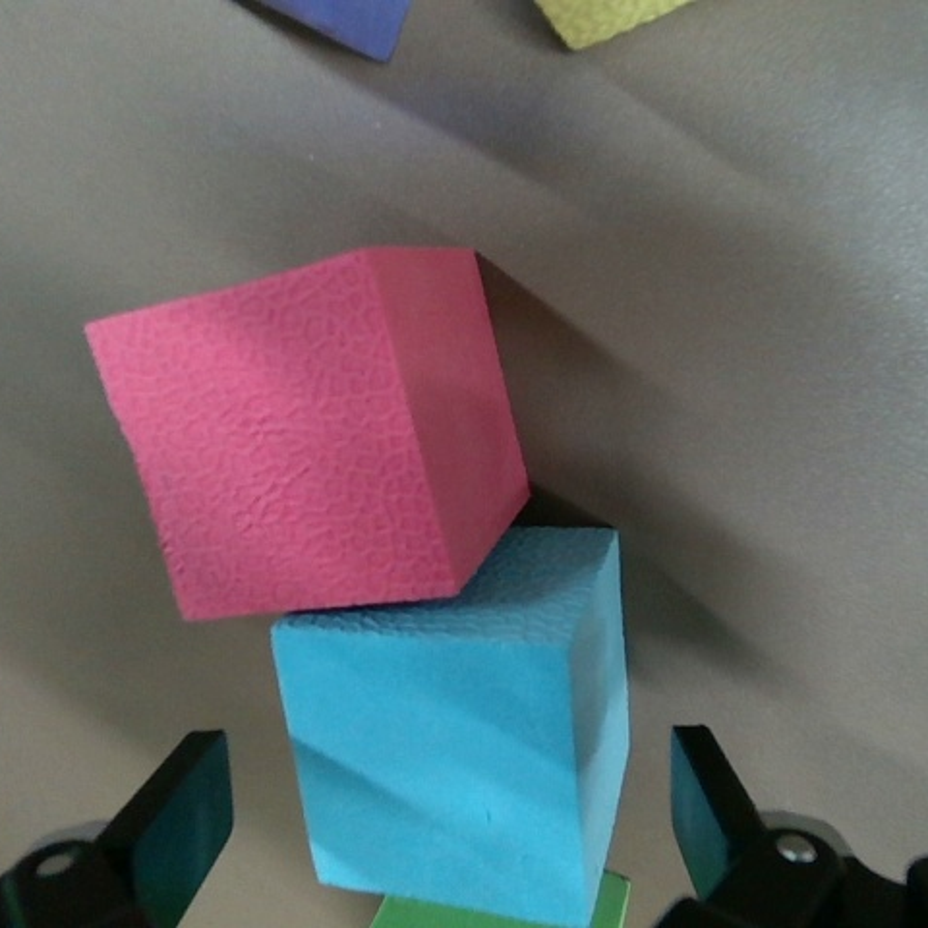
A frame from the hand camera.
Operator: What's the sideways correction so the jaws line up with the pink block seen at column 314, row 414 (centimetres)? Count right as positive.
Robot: -2.2
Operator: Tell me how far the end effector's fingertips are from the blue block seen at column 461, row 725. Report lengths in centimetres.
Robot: 3.1
